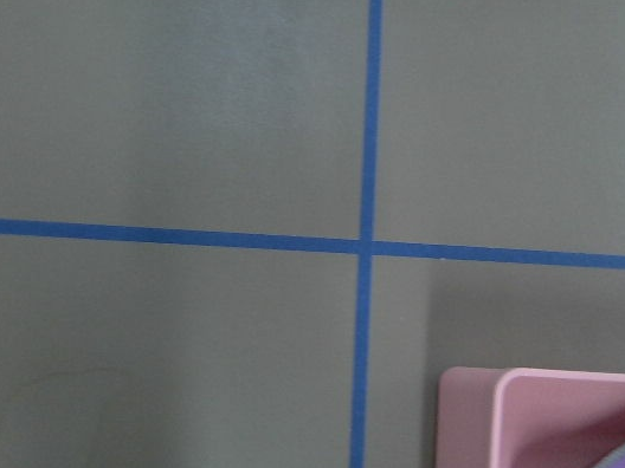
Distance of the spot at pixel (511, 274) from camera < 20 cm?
no

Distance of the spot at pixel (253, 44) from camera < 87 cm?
yes

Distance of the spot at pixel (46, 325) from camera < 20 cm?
no

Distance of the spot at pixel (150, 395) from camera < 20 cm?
no

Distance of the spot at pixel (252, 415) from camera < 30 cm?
no

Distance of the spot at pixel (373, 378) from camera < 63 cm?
yes

